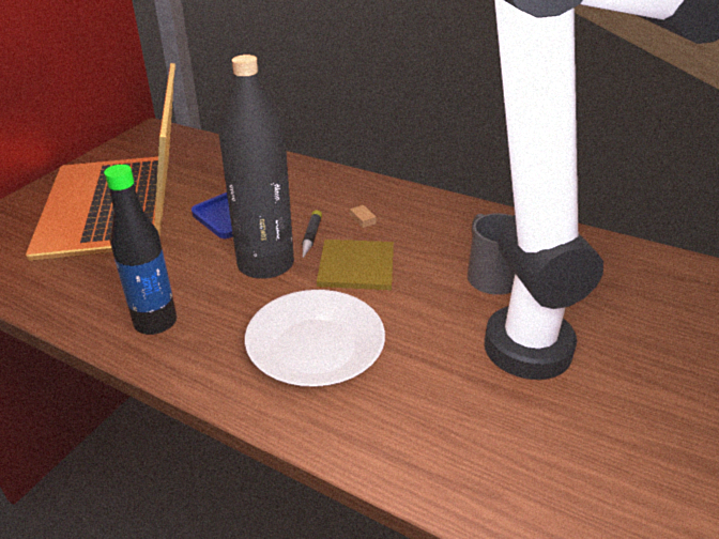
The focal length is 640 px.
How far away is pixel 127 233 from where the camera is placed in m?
0.752

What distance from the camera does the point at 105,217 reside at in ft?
3.441

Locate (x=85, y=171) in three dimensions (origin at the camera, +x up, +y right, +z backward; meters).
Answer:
(0.185, -0.518, -1.179)

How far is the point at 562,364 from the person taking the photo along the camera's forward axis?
2.545ft

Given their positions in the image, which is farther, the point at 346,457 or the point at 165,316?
the point at 165,316

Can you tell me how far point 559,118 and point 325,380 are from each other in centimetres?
38.3

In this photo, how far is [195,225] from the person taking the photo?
1.055m

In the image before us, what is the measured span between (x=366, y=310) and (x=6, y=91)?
0.752m

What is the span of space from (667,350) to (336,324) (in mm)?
415

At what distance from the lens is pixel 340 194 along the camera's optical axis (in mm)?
1134

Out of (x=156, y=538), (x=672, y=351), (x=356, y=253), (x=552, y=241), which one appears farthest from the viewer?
(x=156, y=538)

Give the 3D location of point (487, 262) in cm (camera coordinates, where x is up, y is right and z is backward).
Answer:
(0.9, 17.3, -88.7)

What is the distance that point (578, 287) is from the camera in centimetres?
71.3

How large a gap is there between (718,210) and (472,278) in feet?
5.888

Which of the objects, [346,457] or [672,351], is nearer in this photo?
[346,457]

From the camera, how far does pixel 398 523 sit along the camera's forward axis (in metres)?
0.645

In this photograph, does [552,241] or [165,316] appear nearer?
[552,241]

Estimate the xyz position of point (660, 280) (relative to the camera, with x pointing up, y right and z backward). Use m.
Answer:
(-0.016, 0.425, -0.941)

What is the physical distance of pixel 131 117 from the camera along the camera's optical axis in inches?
53.05

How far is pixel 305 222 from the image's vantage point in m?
1.060

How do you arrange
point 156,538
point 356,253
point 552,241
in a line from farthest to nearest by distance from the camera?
point 156,538 > point 356,253 > point 552,241

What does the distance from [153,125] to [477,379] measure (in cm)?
94.0

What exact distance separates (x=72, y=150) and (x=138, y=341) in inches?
23.22
